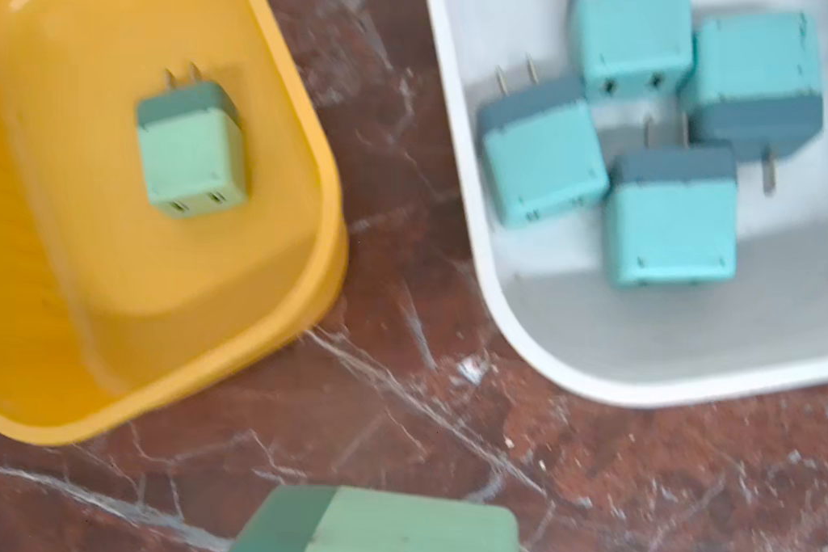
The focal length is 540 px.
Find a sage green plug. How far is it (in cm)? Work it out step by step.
Pixel: (187, 122)
Edge pixels: (141, 158), (243, 141)
Apparent span = sqrt((243 - 141)^2 + (158 - 141)^2) = 103 px
Real span ≈ 4.4 cm
Distance = focal length * real span / apparent span = 540 * 4.4 / 103 = 23.1 cm
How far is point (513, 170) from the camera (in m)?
0.211
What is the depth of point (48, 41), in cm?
28.3
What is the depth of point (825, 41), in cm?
21.4
